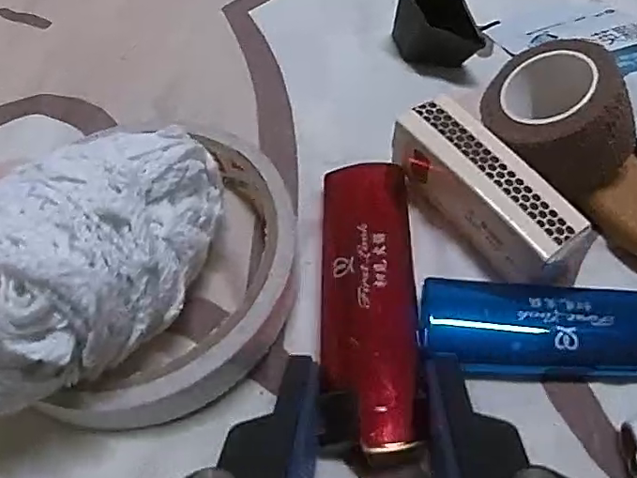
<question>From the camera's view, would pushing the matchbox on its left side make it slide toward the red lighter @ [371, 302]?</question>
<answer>No.</answer>
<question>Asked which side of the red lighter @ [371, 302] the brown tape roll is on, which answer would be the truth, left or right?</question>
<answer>Right.</answer>
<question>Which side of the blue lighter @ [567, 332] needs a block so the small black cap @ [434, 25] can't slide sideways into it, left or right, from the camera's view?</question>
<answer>Left.</answer>
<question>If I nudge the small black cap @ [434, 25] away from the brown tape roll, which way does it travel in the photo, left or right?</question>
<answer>Left.</answer>
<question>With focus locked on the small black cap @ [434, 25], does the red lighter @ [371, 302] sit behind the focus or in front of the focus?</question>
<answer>In front of the focus.</answer>
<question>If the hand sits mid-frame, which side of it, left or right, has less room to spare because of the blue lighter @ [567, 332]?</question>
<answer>Right.</answer>
